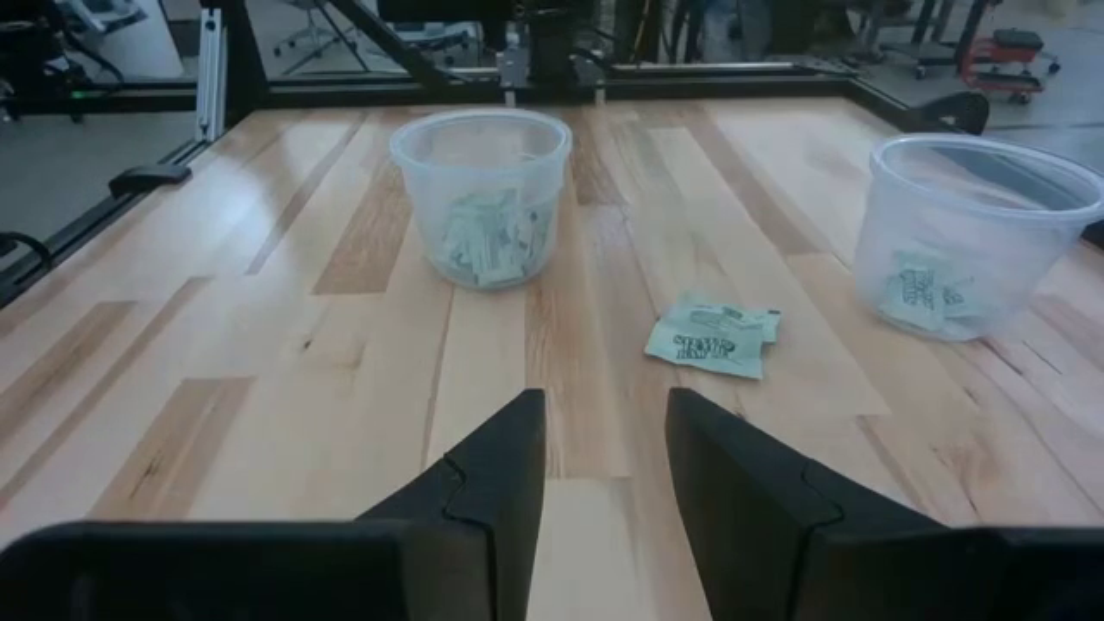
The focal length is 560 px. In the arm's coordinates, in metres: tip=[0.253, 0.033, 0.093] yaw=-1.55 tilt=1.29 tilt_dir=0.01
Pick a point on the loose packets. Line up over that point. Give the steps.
Loose packets: at (711, 337)
Going straight down, the gripper lands: below the picture
Error right in the picture ≈ 0.079 m
Error up in the picture ≈ 0.165 m
Picture right, in the arm's axes = (cos(yaw), sin(yaw)) = (cos(-1.55), sin(-1.55)) = (0.021, -1.000)
Picture up, in the arm's axes = (-sin(yaw), cos(yaw)) = (1.000, 0.021)
Move = error right * picture right + error up * picture up = 0.079 * (0.021, -1.000) + 0.165 * (1.000, 0.021) = (0.167, -0.076) m
Target = tip + move = (0.253, 0.033) + (0.167, -0.076) = (0.420, -0.043) m
Distance to move = sqrt(0.167^2 + (-0.076)^2) = 0.183 m
Lined up before moving (within 0.02 m)? 0.183 >= 0.02, so no
